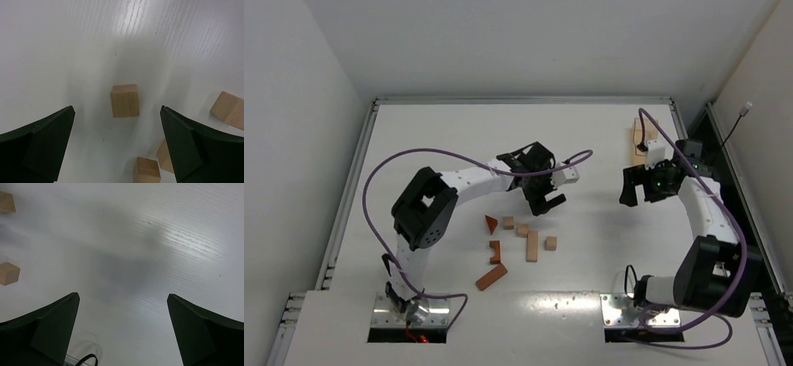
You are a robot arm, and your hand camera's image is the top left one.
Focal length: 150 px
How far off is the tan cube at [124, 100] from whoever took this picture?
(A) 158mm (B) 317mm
(A)
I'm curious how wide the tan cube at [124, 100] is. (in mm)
29mm
